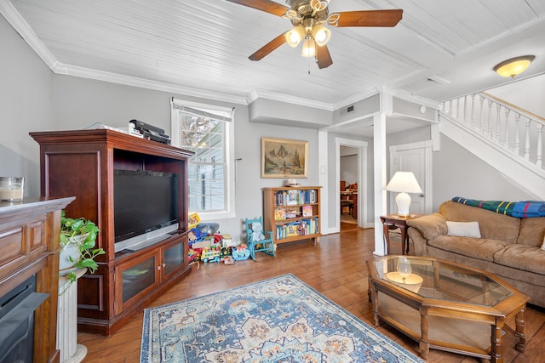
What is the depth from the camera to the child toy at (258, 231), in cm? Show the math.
Edges: (255, 221), (259, 240)
True size across the view ≈ 31.2 cm
Size in the image = √((259 - 255)² + (240 - 221)²) = 19 px
Focal length ≈ 220 px
Depth = focal length · true size / size in the image = 220 · 31.2 / 19 = 361.3 cm
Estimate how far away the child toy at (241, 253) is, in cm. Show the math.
Edges: (231, 252), (250, 252)
True size across the view ≈ 27.6 cm
Size in the image = 250 - 231 = 19 px
Depth = focal length · true size / size in the image = 220 · 27.6 / 19 = 319.6 cm
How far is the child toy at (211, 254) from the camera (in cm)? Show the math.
Edges: (200, 256), (220, 256)
True size across the view ≈ 28.2 cm
Size in the image = 220 - 200 = 20 px
Depth = focal length · true size / size in the image = 220 · 28.2 / 20 = 310.2 cm
